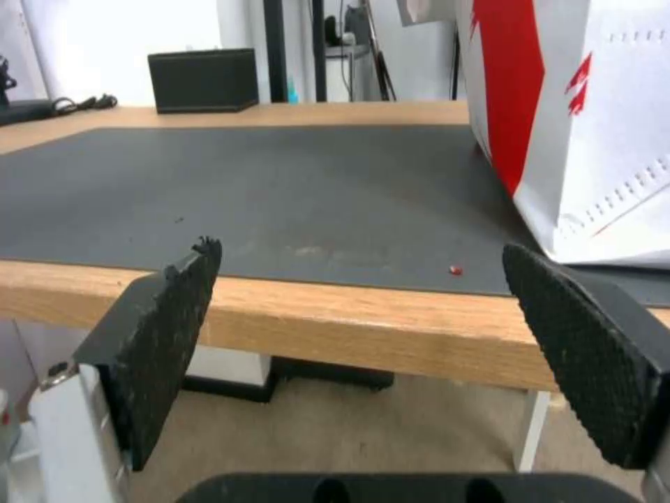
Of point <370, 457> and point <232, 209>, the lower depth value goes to point <232, 209>.
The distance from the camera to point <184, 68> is 739 mm.
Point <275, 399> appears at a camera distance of 1191 mm.
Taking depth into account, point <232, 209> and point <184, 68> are 529 mm apart.
